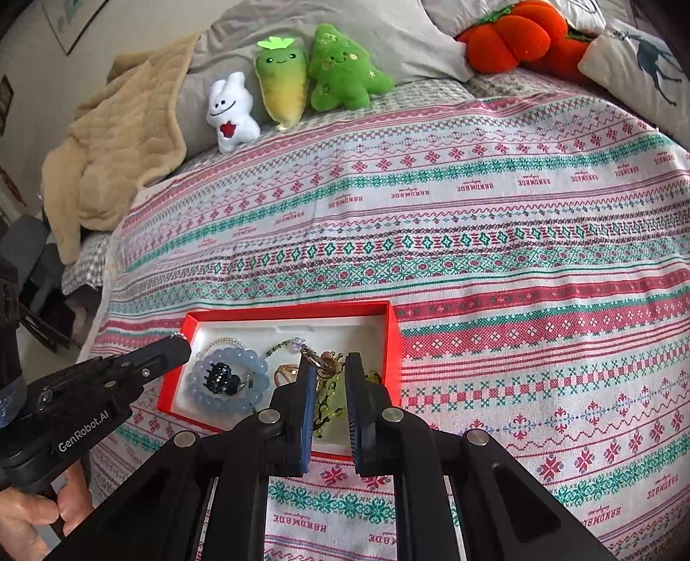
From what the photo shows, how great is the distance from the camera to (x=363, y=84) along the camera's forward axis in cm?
44.6

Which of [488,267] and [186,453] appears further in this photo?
[488,267]

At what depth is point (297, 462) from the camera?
0.209 ft

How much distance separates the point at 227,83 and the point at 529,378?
28.51 inches

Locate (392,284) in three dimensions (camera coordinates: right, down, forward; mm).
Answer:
(39, 3, 226)

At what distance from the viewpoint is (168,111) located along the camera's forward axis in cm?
54.3

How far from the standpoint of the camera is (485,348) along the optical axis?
0.18 metres

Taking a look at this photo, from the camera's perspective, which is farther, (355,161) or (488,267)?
(355,161)

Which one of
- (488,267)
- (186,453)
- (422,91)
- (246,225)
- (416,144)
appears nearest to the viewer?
(186,453)

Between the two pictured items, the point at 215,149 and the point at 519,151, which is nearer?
the point at 519,151

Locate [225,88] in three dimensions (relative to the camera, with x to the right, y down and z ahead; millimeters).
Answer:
(-262, -439, 476)

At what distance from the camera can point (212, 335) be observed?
221mm

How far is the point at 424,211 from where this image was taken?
26.9 cm

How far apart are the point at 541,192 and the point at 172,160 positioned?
2.650 feet

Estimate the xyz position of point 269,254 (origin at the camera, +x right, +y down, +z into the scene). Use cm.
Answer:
(-8.0, -2.8, 28.9)

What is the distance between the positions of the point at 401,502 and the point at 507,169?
1.034 feet

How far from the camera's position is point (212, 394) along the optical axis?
0.599 ft

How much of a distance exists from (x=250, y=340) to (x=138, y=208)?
55.6 cm

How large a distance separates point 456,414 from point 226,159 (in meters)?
0.49

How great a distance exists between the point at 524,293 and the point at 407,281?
0.10 meters

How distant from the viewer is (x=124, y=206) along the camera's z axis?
67.1 cm

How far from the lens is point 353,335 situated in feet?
0.58

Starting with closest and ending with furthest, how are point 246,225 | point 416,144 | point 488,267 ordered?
point 488,267
point 416,144
point 246,225
